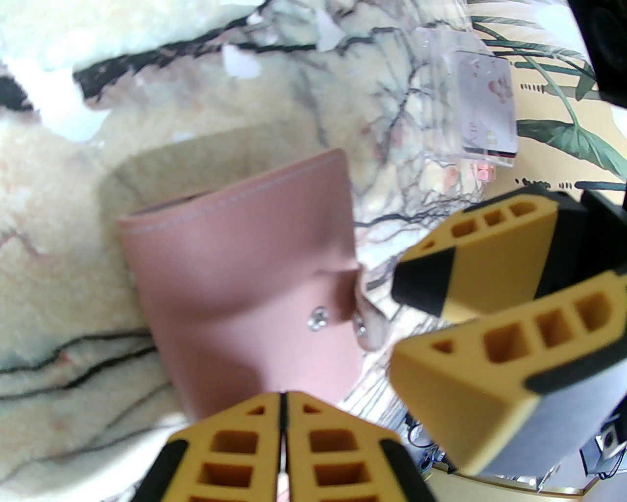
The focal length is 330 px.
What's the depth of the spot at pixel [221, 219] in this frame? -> roughly 0.073 metres
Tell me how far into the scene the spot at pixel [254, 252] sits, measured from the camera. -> roughly 0.081 metres
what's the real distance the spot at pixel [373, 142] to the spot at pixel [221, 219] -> roughly 0.112 metres
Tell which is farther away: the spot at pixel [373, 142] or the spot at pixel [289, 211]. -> the spot at pixel [373, 142]
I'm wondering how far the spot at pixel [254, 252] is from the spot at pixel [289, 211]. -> roughly 0.015 metres
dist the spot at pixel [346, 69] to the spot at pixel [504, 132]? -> roughly 0.176 metres
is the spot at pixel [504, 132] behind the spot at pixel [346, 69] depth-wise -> yes
